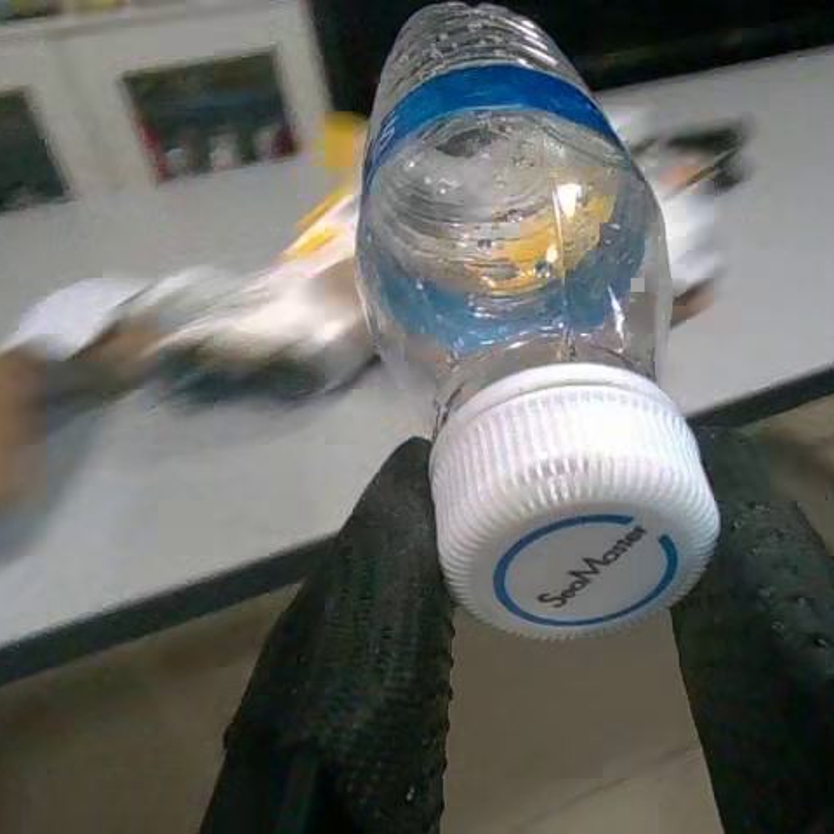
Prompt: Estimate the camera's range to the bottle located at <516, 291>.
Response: 9.6 cm

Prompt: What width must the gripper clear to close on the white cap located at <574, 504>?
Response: 2.7 cm

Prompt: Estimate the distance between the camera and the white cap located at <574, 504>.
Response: 6.5 cm

